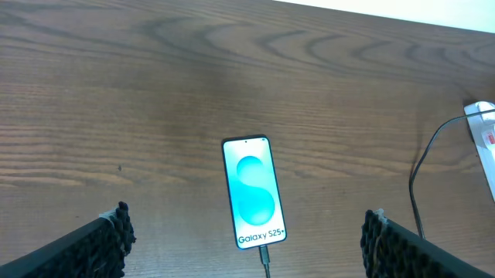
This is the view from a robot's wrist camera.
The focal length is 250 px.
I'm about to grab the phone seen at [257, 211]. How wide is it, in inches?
The phone seen at [257, 211]: about 2.9 in.
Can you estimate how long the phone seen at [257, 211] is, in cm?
I make the phone seen at [257, 211] about 15.8 cm.
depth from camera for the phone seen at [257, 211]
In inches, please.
Estimated at 14.2 in.
